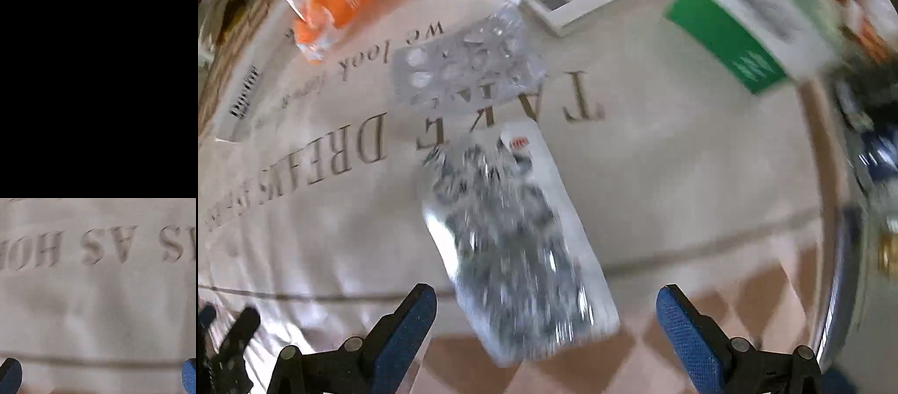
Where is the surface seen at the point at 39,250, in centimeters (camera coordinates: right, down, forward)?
(-4.4, -3.4, 14.7)

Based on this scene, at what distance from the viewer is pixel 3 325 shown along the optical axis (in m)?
0.143

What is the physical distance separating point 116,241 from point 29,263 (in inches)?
2.59

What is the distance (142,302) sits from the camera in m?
0.127

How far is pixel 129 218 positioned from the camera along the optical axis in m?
0.137

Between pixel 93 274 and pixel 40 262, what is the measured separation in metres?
0.041

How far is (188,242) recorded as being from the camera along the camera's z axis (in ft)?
0.419

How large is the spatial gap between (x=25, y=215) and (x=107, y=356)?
128 mm

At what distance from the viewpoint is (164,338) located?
12.0cm

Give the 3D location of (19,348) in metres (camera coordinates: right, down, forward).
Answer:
(-0.057, 0.038, 0.138)

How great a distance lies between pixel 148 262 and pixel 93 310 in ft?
0.155

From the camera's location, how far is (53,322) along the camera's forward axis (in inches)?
5.35

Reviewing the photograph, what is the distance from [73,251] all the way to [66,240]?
1.1 centimetres

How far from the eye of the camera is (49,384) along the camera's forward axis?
130mm

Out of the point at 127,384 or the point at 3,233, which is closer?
the point at 127,384

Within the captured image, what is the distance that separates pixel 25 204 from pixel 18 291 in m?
0.077

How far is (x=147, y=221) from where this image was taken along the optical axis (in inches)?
5.30

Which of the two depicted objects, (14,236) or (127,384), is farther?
(14,236)

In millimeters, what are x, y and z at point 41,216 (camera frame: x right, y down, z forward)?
(-45, -64, 152)

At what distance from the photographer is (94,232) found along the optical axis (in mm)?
141
